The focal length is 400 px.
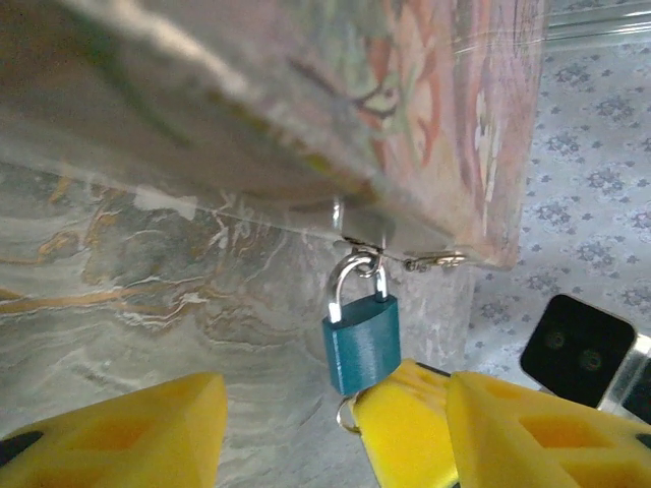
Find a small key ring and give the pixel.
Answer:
(347, 416)

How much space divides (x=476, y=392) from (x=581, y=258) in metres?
0.653

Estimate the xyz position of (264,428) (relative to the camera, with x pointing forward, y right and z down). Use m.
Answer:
(0.178, -0.029, 0.082)

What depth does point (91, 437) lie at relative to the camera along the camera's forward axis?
6.7cm

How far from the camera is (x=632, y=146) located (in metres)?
0.603

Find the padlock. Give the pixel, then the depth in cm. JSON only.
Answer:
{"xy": [361, 343], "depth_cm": 11.5}

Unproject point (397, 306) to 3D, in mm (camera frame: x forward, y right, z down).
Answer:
(120, 20, 19)

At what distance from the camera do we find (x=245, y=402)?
0.536 feet

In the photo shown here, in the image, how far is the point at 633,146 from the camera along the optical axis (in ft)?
1.978

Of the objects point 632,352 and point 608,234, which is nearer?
point 632,352

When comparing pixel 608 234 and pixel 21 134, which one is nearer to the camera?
pixel 21 134

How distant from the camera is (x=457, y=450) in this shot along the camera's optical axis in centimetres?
8.7

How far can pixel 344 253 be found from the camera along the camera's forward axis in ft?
0.732

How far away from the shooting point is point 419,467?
11.9 cm

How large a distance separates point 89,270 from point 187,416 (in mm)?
53

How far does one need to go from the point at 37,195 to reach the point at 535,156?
0.722 m

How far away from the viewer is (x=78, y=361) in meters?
0.102

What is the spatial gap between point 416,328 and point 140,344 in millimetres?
292

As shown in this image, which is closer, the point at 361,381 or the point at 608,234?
the point at 361,381
